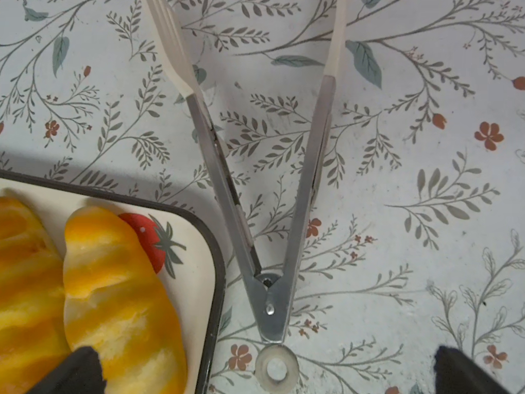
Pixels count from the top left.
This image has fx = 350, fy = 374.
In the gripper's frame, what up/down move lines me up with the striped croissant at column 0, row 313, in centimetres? In the gripper's own frame, the vertical correction needed to align with the striped croissant at column 0, row 313 is 7.5 cm down.
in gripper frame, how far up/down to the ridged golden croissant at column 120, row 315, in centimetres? Go 7.4 cm down.
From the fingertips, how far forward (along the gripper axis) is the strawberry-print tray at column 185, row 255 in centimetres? I'd say 12.6 cm.
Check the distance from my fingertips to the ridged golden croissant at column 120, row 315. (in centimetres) Roughly 14.1 cm.
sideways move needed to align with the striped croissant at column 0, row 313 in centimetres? 15.7 cm to the left, roughly.
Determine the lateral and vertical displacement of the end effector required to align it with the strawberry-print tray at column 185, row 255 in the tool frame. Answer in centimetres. It's 5.5 cm to the left and 6.7 cm down.
